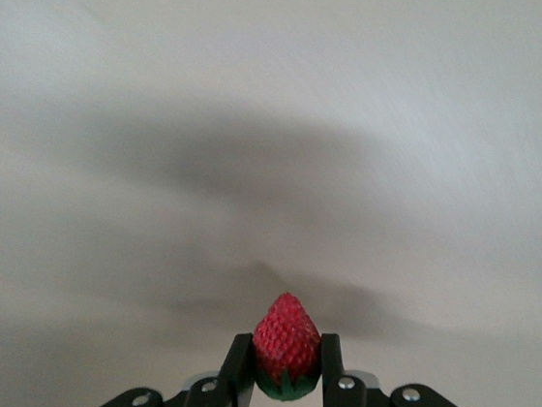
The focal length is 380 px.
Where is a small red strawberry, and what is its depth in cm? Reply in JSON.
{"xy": [286, 337], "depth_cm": 13.9}
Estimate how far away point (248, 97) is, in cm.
18.1
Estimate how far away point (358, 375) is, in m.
0.185
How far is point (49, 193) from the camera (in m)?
0.195
